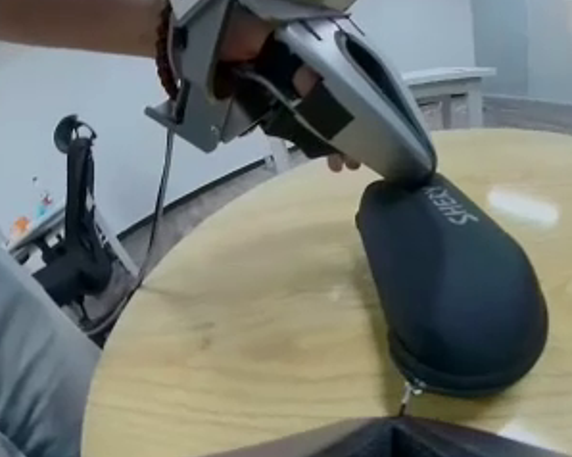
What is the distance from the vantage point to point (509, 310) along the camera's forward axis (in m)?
0.078

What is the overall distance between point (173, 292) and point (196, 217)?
9.449 ft

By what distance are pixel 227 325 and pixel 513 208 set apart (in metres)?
0.239

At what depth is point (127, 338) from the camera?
0.238m

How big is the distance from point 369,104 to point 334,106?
0.016m

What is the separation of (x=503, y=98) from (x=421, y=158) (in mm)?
5606

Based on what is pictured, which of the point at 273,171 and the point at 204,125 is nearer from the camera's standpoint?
the point at 204,125

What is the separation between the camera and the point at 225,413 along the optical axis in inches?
5.49

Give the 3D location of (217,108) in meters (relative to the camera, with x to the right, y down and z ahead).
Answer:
(-0.041, -0.069, 0.174)

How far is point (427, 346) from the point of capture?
0.325 feet

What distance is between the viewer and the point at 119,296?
2080 mm

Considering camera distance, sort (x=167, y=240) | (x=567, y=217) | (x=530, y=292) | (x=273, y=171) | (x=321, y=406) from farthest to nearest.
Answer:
(x=273, y=171)
(x=167, y=240)
(x=567, y=217)
(x=321, y=406)
(x=530, y=292)

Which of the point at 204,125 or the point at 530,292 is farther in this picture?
the point at 204,125

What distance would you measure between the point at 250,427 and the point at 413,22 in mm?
5110

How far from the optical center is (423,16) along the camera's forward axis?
367.8cm

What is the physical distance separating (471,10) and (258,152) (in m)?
4.286

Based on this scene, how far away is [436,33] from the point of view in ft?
12.478

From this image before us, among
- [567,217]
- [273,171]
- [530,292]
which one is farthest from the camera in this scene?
[273,171]

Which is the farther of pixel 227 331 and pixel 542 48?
pixel 542 48

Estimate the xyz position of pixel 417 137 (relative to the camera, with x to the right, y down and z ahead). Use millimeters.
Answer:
(68, -52, 145)

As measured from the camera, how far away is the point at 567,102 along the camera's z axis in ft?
9.459

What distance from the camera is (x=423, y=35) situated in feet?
12.385

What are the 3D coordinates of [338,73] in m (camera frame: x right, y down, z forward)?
(0.020, -0.069, 0.124)
